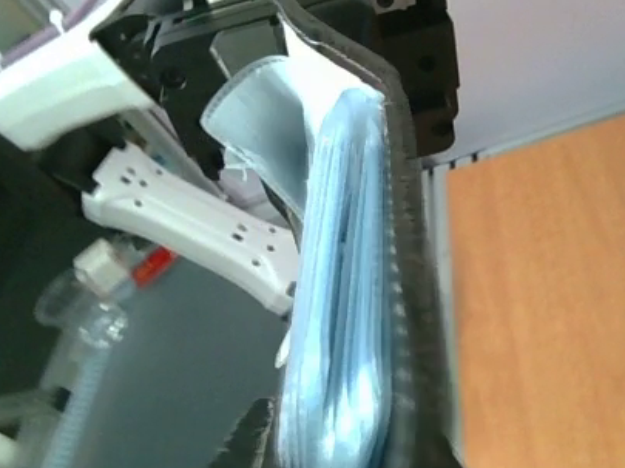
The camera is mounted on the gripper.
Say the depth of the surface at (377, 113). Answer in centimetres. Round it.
10 cm
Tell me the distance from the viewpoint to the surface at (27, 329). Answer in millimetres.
2764 mm
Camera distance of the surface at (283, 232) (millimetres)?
525 mm
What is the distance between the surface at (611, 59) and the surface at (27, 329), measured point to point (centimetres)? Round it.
272 cm
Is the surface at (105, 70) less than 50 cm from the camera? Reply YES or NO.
YES
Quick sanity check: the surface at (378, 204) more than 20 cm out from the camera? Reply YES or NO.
NO
